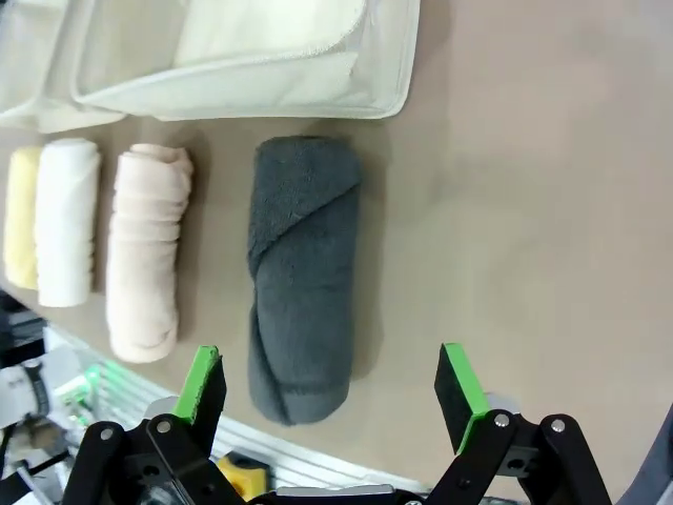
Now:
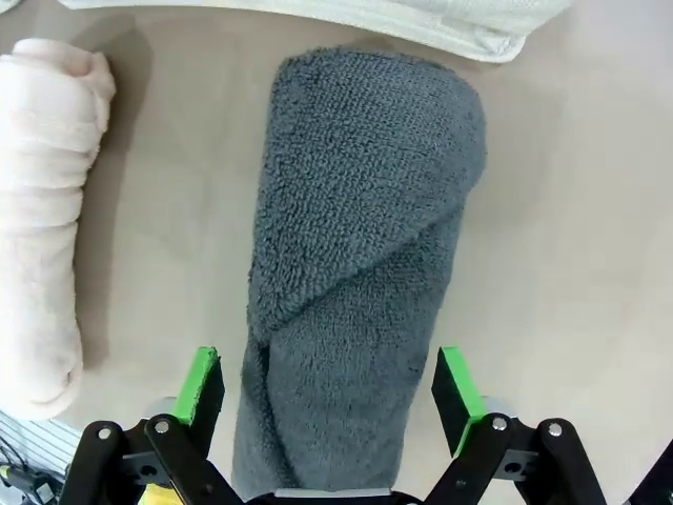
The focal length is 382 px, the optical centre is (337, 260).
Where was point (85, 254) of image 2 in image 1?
[182, 263]
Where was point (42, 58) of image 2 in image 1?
[146, 154]
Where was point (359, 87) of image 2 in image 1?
[274, 157]
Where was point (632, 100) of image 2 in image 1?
[504, 107]
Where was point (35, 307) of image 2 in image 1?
[148, 285]
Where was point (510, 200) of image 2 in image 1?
[413, 201]
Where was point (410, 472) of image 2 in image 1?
[388, 415]
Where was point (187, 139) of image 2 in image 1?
[233, 193]
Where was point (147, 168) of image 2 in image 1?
[214, 211]
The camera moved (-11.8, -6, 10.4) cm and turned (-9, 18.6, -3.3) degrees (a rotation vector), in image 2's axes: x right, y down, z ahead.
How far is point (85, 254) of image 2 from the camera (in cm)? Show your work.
Match in image 1: (182, 263)
Lens distortion: too large to triangulate
Estimated depth ~ 19.7 cm
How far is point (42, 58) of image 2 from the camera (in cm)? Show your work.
Match in image 1: (146, 154)
Lens distortion: too large to triangulate
Estimated depth ~ 12.0 cm
